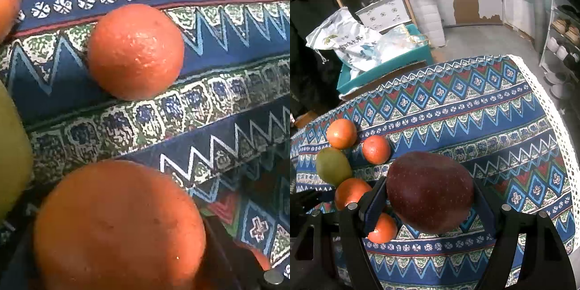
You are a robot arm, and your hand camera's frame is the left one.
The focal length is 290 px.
(1) How wide is the small orange at 135,51, for grasping purposes?
Solution: 1.8 inches
